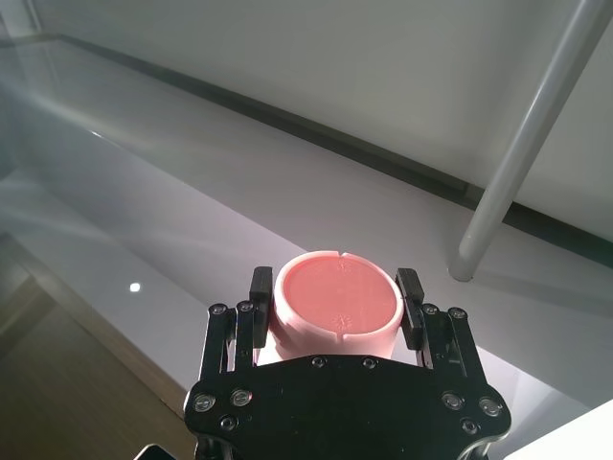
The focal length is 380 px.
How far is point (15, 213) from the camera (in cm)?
170.1
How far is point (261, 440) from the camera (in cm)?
10.0
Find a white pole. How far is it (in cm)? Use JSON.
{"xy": [590, 18], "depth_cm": 45.0}
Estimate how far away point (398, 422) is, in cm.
10.5
